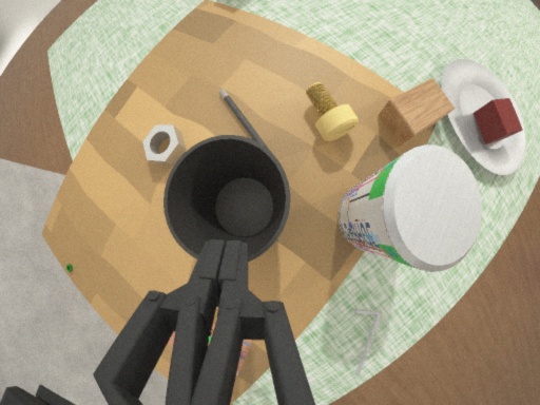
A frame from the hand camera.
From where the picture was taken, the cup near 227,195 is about 9.0 in away.
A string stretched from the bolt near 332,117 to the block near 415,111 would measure 3.3 in.
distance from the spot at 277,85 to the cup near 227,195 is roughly 5.1 in
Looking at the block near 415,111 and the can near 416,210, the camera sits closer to the can.
